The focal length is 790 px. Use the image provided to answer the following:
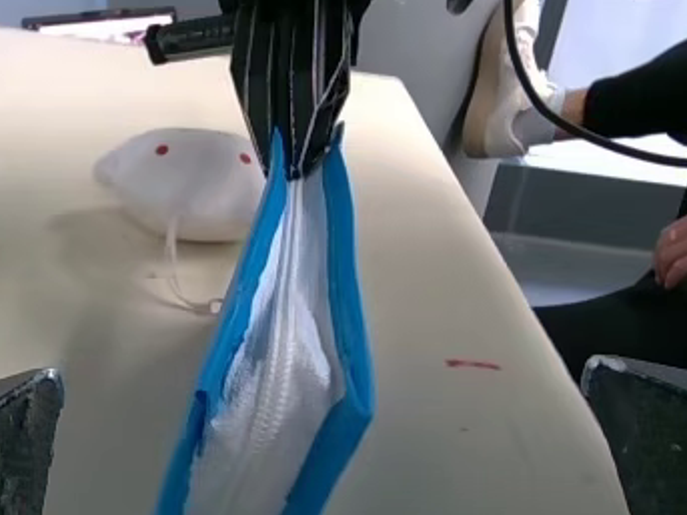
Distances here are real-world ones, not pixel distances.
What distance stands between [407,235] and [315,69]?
6.45 inches

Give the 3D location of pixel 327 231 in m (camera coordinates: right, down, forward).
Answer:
(-0.005, -0.007, 0.206)

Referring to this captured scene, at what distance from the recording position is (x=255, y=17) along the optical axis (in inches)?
10.19

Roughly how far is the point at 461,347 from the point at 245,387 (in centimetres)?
16.9

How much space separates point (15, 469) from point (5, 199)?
308mm

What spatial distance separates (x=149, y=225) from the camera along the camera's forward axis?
0.331m

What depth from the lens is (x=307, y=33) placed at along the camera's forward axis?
25.2 centimetres

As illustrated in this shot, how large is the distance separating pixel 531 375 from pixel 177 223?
153 millimetres

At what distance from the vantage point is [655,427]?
0.089 metres

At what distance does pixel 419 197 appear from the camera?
17.79 inches

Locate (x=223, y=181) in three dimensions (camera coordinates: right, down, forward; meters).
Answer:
(-0.051, -0.032, 0.329)

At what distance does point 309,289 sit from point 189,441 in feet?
0.173

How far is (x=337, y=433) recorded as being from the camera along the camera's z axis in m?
0.138

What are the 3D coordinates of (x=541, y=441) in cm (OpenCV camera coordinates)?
(6.2, 5.9, 25.5)

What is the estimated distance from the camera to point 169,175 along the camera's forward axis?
32.6 cm

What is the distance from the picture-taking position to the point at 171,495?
136 mm

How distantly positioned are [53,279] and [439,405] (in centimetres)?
15.4

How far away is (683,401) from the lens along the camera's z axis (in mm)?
84
